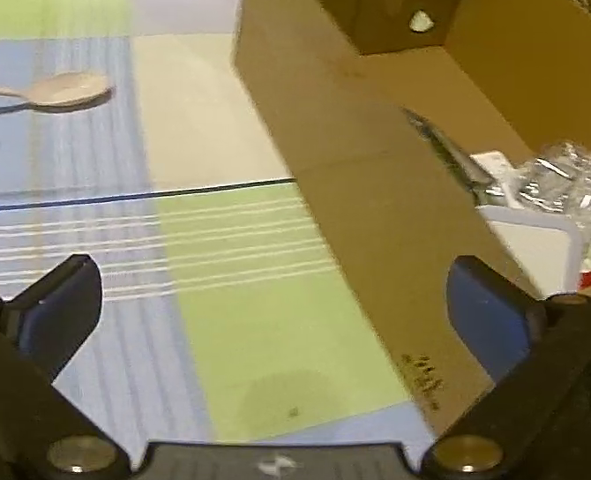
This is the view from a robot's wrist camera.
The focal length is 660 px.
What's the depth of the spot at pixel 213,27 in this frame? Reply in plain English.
I'd estimate 54.3 centimeters.

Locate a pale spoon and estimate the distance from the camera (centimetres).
57,92, 45.1 centimeters

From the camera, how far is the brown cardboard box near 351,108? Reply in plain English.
Depth: 34.6 centimeters.

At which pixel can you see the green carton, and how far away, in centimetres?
I can't tell, because I don't see any green carton.

